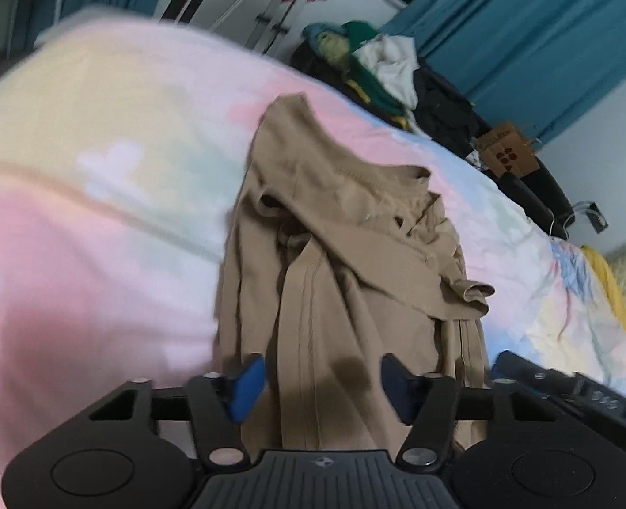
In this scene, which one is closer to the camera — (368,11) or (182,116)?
(182,116)

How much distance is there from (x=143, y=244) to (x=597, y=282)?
1506 millimetres

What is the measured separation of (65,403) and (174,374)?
0.207 ft

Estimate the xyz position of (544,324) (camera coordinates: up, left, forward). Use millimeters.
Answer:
(-131, -461, 532)

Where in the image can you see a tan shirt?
(343,248)

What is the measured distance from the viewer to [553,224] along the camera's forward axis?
1.376 meters

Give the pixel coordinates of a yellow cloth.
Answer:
(617, 292)

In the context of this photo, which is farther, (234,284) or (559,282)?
(559,282)

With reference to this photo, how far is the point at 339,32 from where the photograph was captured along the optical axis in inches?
47.51

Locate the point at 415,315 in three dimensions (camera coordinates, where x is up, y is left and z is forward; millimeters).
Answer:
(-46, -78, 241)

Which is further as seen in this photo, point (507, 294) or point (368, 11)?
point (368, 11)

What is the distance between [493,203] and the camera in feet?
2.114

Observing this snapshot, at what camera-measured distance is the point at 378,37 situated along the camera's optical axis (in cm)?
112.7

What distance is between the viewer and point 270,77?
15.23 inches

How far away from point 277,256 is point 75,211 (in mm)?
138

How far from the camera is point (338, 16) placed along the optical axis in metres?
1.291

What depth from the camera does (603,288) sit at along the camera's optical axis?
1009mm

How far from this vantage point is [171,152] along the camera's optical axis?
234 mm
